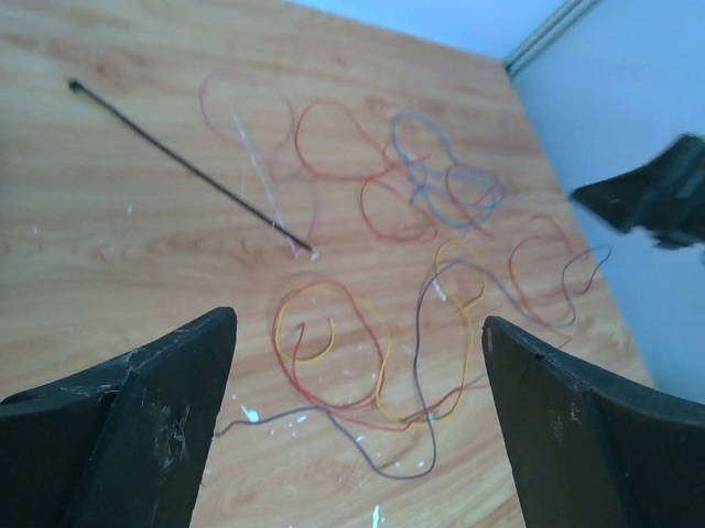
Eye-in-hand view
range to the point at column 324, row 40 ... 55.7 centimeters
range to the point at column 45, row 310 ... 28.9 centimeters
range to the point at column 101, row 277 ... 31.5 centimeters
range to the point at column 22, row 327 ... 27.9 centimeters
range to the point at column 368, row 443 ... 37.5 centimeters
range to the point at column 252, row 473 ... 31.8 centimeters
